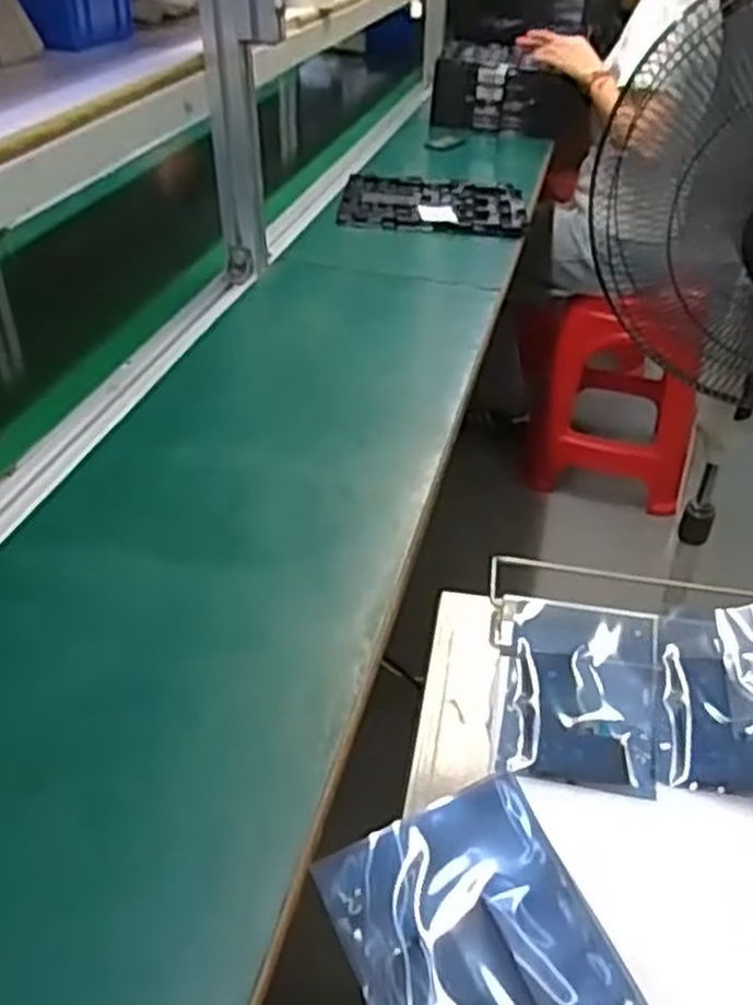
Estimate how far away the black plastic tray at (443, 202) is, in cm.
130.6
